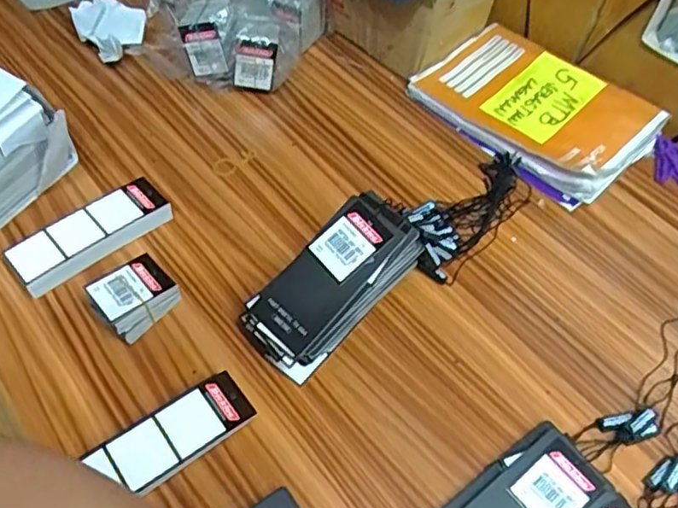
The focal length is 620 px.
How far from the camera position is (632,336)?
47.3 cm

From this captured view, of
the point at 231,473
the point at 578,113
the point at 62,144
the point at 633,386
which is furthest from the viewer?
the point at 578,113

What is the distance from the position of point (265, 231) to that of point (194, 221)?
0.059 m

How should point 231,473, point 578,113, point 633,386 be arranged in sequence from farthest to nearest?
point 578,113 → point 633,386 → point 231,473

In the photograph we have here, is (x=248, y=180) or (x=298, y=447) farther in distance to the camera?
(x=248, y=180)

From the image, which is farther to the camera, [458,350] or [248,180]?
[248,180]

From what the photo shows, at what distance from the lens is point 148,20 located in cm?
61.0

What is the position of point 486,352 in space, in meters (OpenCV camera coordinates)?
(0.107, 0.072, 0.456)

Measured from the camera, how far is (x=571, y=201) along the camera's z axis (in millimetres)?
549

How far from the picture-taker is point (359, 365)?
0.440 meters

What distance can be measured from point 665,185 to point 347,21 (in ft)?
1.157

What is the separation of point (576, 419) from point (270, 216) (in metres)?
0.280

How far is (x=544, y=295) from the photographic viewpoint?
1.614 feet

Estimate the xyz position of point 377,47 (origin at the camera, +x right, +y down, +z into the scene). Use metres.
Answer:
(0.040, -0.213, 0.638)

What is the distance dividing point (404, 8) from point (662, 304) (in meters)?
0.344

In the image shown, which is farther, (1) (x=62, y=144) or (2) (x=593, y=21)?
(2) (x=593, y=21)

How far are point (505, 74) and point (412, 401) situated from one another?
1.197 feet

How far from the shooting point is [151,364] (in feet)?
1.389

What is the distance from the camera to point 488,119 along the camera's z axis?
595 mm

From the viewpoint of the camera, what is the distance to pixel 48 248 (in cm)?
45.9

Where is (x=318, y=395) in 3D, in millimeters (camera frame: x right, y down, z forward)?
(-14, 97, 424)

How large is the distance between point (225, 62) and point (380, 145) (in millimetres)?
164

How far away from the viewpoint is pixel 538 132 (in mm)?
590
